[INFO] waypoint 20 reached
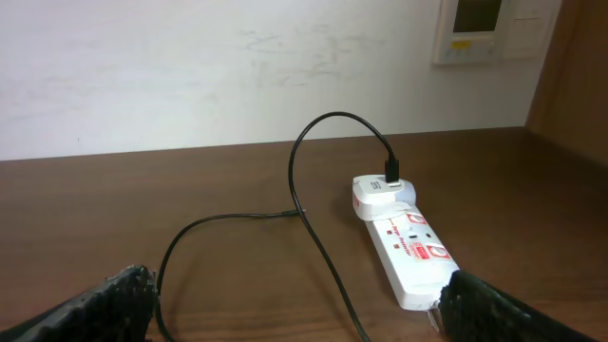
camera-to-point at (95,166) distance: 55.9 cm
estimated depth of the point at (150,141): 60.4 cm
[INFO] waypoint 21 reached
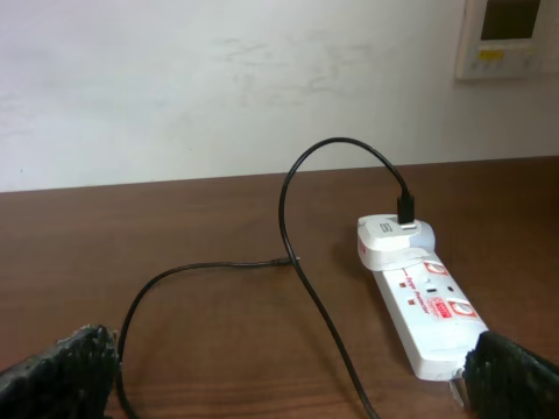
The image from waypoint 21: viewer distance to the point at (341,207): 52.2 cm
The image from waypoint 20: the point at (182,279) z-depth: 32.0 cm
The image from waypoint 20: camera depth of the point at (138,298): 8.6 cm
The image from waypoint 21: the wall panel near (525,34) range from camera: 54.9 cm
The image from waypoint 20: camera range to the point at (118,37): 51.2 cm
